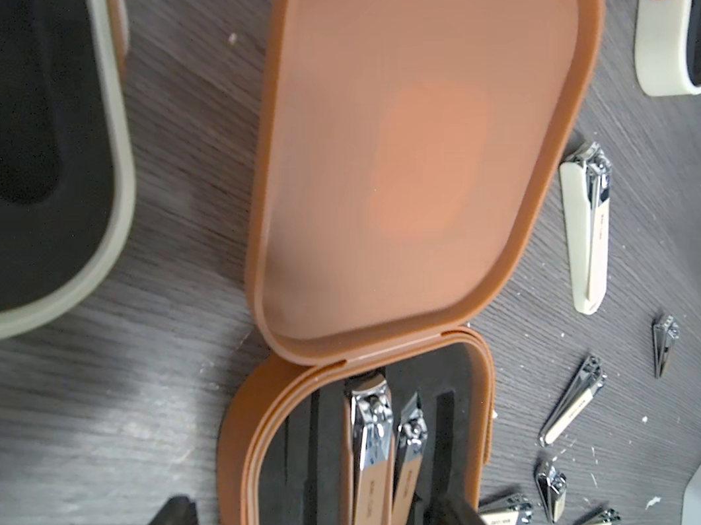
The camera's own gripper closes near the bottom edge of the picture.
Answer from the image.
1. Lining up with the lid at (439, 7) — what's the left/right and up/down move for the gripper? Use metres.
right 0.031 / up 0.093
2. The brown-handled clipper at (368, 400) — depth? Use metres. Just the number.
0.139
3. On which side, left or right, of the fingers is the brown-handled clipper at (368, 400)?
right
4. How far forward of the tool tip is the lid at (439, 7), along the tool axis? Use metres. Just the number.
0.053
